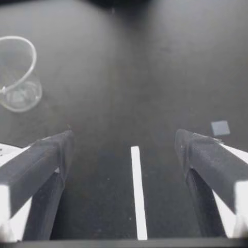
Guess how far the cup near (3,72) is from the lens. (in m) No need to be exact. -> It's 0.46 meters away.
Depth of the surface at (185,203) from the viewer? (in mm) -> About 356 millimeters from the camera.
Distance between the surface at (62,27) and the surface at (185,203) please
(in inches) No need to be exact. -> I'd say 13 inches.
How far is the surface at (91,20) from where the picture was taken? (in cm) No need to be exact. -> Maybe 52 centimeters.
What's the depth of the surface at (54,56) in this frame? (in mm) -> That's 492 millimeters.
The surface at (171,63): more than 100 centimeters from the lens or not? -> Nope.
